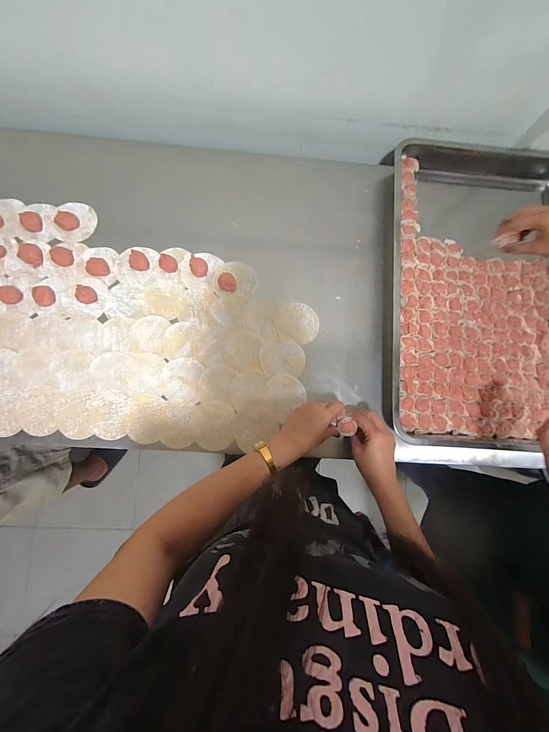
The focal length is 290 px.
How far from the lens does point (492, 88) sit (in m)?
0.522

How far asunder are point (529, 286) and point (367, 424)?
438 millimetres

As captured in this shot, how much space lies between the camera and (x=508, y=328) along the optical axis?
542mm

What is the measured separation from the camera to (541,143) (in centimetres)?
56.9

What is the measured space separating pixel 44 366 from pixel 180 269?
29.5 cm

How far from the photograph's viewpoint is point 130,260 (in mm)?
534

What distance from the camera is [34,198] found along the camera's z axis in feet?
1.811

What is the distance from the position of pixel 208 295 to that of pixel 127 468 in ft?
3.369

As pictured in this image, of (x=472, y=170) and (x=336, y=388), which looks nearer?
(x=336, y=388)

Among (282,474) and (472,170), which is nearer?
(282,474)

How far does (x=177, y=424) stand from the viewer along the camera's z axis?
20.03 inches

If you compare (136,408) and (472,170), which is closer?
(136,408)

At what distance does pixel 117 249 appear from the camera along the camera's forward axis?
0.550 meters

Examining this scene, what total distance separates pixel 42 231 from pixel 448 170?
0.909 meters

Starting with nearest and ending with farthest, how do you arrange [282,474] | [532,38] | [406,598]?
[406,598], [282,474], [532,38]

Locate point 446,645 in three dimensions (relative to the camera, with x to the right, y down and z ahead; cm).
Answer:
(10.8, 17.6, 18.1)

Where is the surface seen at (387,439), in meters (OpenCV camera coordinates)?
(0.173, 0.113, 0.440)

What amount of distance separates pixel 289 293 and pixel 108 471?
111.6 centimetres

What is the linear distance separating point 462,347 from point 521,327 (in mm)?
128

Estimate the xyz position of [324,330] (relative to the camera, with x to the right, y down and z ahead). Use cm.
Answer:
(9.7, -6.9, 55.3)

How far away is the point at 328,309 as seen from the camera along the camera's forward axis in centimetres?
55.9

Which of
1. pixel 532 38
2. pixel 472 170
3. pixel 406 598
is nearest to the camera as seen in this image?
pixel 406 598

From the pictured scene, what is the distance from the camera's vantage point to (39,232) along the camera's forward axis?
0.541 meters
